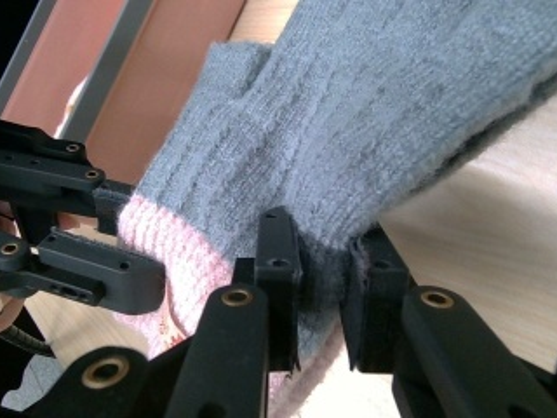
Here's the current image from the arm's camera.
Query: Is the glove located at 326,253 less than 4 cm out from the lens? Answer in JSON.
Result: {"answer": false}
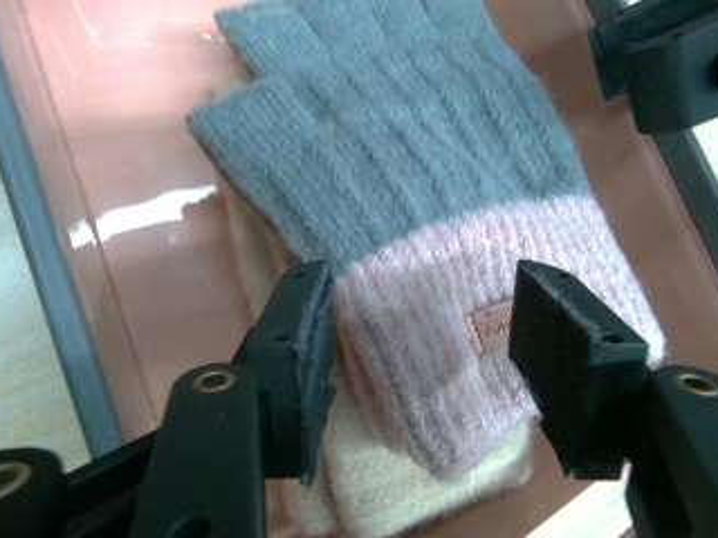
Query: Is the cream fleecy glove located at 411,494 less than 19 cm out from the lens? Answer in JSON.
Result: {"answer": true}
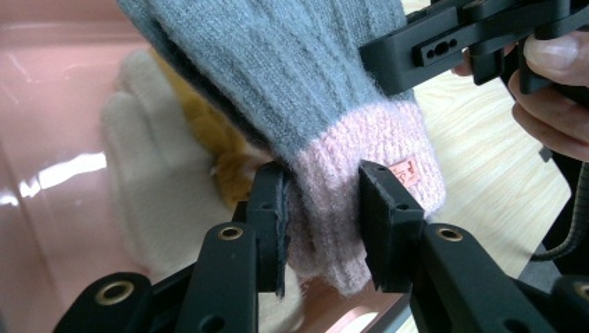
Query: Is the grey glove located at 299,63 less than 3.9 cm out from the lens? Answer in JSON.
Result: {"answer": false}
